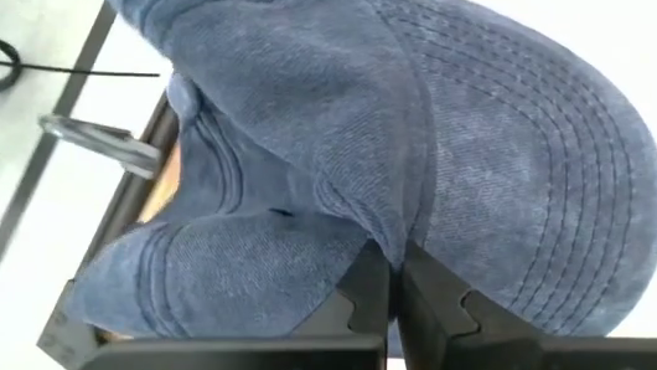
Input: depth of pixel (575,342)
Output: 1.3 inches
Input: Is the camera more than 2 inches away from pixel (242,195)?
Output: Yes
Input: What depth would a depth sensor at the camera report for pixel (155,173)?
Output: 13.0 inches
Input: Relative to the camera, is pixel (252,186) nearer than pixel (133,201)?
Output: Yes
